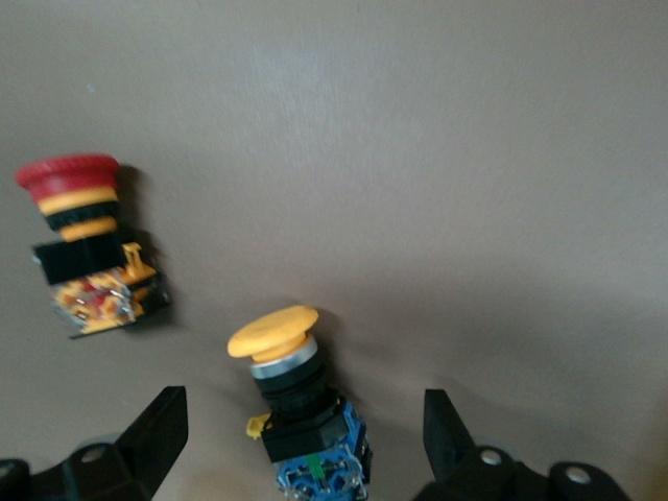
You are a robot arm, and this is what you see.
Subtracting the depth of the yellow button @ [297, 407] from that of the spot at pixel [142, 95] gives 3 centimetres.
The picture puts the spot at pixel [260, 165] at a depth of 18 centimetres.
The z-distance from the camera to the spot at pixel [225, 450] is 20 centimetres.
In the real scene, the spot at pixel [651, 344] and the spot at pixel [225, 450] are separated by 19 centimetres, point to point.
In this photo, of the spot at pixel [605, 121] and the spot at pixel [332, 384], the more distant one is the spot at pixel [332, 384].
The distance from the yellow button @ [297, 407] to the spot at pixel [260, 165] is 10 centimetres.
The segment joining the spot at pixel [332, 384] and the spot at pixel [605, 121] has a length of 16 centimetres.
